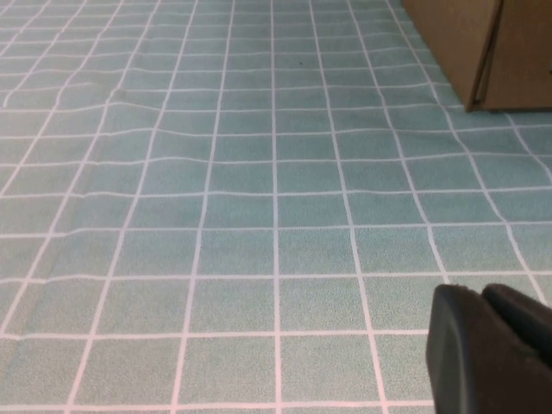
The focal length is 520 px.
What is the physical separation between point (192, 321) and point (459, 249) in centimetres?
15.7

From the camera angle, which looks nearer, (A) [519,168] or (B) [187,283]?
(B) [187,283]

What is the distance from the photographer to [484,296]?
0.110m

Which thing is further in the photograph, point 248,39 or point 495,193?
point 248,39

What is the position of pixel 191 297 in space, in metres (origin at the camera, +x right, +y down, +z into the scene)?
(-0.042, 0.045, 0.279)

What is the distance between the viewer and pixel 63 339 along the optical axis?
0.854 feet

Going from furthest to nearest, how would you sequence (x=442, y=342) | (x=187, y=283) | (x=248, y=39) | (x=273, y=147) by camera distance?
(x=248, y=39)
(x=273, y=147)
(x=187, y=283)
(x=442, y=342)

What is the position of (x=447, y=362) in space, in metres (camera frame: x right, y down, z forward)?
(0.034, 0.029, 0.102)

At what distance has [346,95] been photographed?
44.6 centimetres

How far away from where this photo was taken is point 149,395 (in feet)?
0.776

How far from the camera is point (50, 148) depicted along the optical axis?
0.389 meters

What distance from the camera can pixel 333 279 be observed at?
0.288 meters

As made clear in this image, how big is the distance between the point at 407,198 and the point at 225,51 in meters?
0.269

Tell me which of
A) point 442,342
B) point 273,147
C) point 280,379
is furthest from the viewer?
point 273,147

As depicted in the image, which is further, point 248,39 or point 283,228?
point 248,39

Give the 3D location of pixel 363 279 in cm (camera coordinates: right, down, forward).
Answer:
(5.1, 3.6, 28.8)

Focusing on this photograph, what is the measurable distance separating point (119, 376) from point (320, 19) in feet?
1.514

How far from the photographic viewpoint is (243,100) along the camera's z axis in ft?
1.448

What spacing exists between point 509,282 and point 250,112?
0.772 feet

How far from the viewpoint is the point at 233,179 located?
0.357m

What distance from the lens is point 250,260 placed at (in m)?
0.298

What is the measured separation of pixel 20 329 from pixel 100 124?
196mm

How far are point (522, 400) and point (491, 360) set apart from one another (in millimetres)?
12
